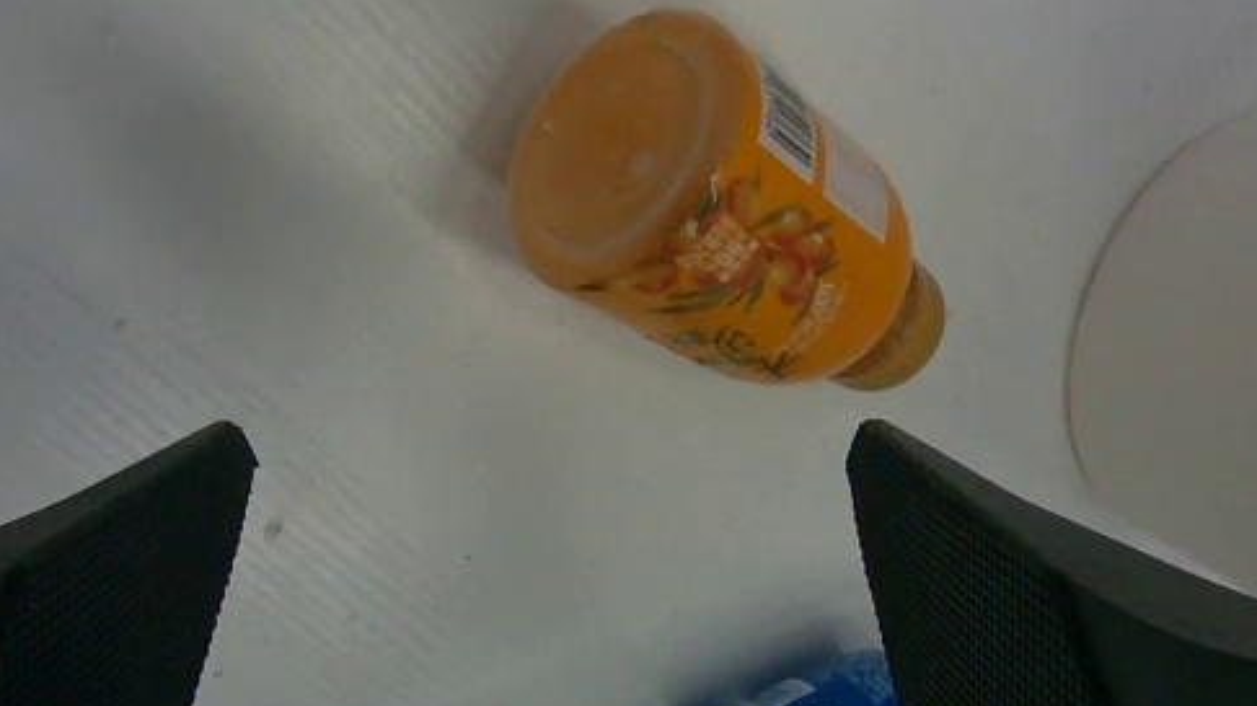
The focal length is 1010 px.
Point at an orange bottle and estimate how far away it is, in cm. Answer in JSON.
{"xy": [686, 197], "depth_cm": 18.1}
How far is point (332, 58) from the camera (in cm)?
22.1
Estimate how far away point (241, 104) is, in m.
0.216
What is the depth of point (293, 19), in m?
0.215
